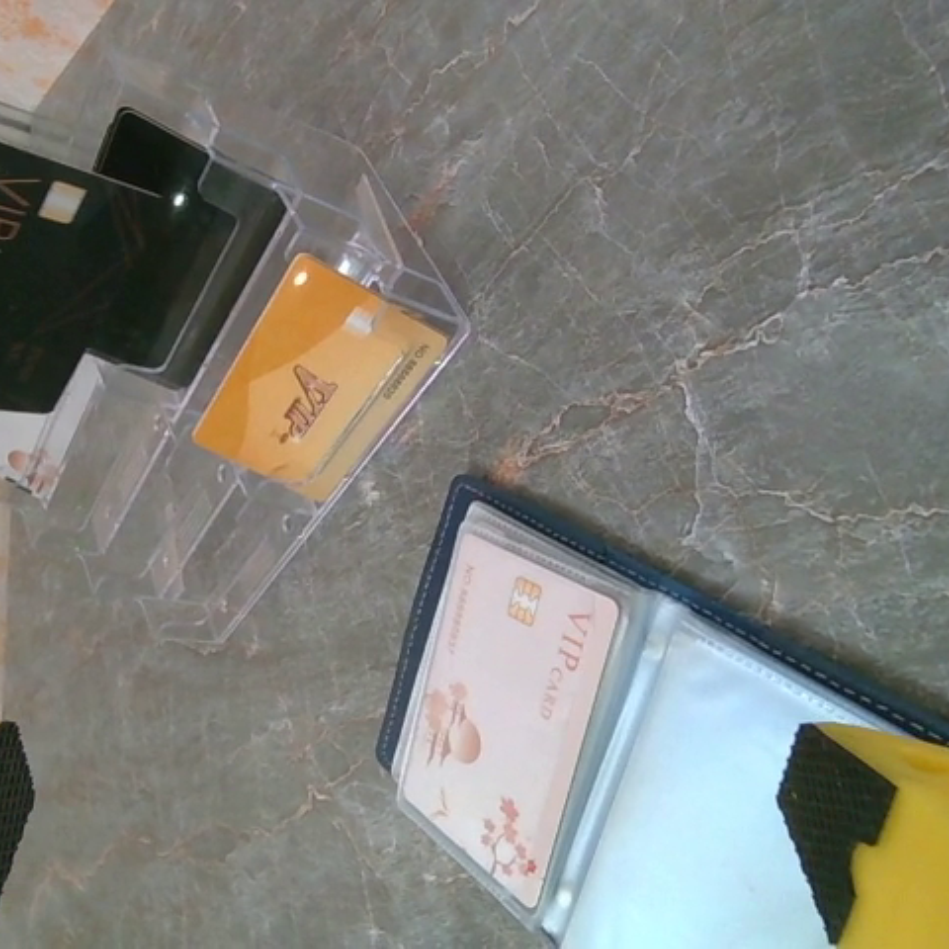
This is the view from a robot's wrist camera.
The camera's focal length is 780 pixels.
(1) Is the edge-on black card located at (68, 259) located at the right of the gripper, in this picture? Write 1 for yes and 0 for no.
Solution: 0
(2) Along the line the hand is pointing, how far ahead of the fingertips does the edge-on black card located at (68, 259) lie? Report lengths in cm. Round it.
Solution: 16cm
